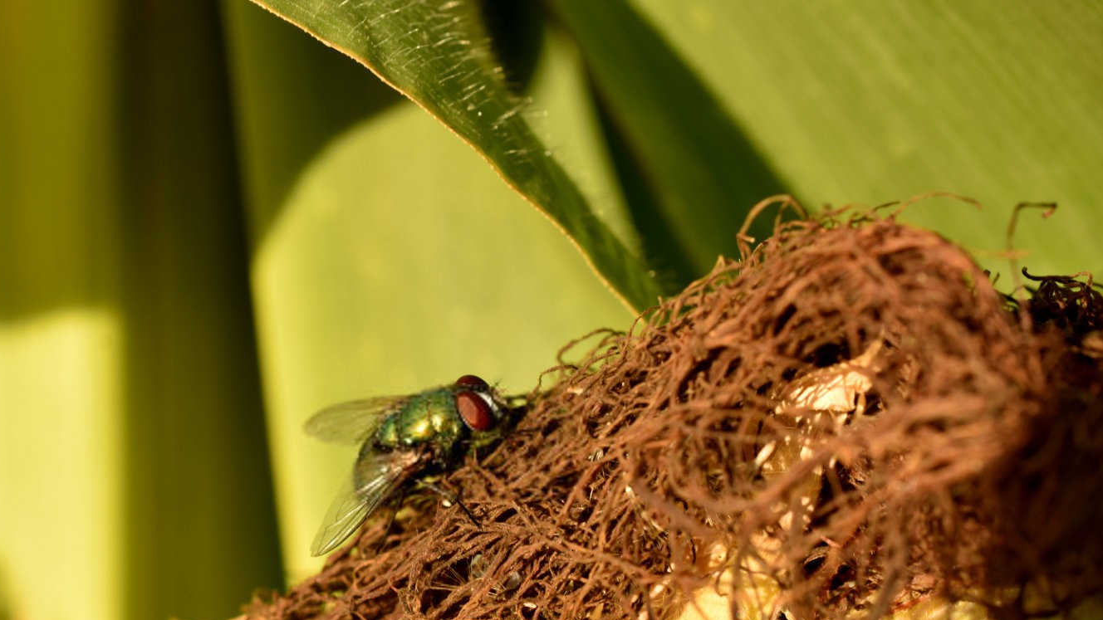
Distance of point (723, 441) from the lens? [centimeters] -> 6.0 cm
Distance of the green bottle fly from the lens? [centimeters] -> 7.2 cm
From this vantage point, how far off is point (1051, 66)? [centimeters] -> 7.1 cm
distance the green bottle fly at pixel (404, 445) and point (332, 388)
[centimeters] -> 1.0 cm
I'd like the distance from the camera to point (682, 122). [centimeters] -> 7.8 cm
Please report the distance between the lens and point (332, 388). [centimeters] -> 8.1 cm
